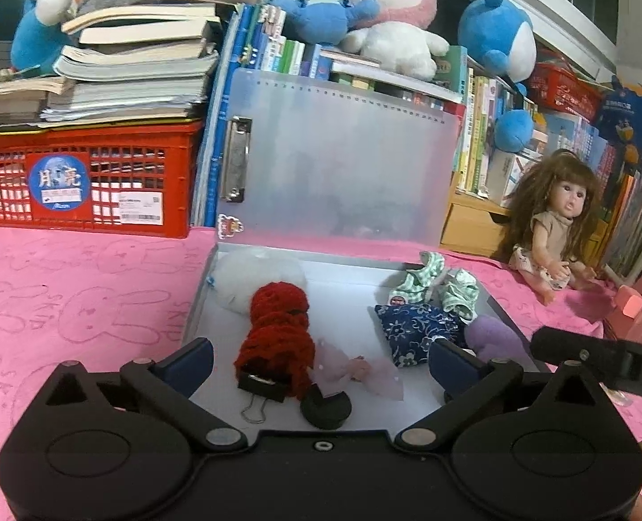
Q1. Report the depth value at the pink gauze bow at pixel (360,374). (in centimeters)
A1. From the viewpoint of this photo, the pink gauze bow at pixel (360,374) is 22.9 cm away.

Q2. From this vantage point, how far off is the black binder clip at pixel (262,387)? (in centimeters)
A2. The range from the camera to the black binder clip at pixel (262,387) is 20.7 cm.

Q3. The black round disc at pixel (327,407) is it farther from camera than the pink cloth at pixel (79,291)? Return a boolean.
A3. false

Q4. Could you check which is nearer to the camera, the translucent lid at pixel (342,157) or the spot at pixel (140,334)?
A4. Of the two, the translucent lid at pixel (342,157) and the spot at pixel (140,334), the one nearest the camera is the spot at pixel (140,334).

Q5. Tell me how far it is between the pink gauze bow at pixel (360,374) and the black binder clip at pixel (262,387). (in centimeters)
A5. As the crow flies, the pink gauze bow at pixel (360,374) to the black binder clip at pixel (262,387) is 7.1 cm.

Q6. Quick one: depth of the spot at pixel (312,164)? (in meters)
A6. Relative to the camera, the spot at pixel (312,164) sits at a depth of 0.407 m.

